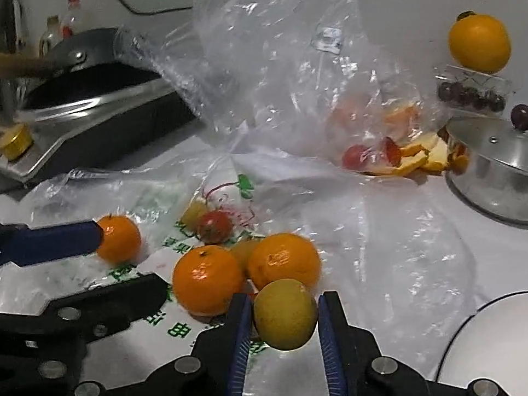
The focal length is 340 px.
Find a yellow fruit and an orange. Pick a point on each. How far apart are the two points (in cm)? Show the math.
Yellow fruit: at (284, 308), depth: about 11.1 cm
Orange: at (208, 275), depth: about 18.8 cm
Offset in the image plane: about 4.4 cm
Depth offset = 18.8 - 11.1 = 7.7 cm
Distance = sqrt(offset in the image plane^2 + depth offset^2) = sqrt(4.4^2 + 7.7^2) = 8.9 cm
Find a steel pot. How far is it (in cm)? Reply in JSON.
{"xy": [515, 174], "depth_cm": 25.4}
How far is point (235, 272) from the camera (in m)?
0.197
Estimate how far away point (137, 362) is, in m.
0.171
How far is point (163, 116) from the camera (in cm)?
43.7
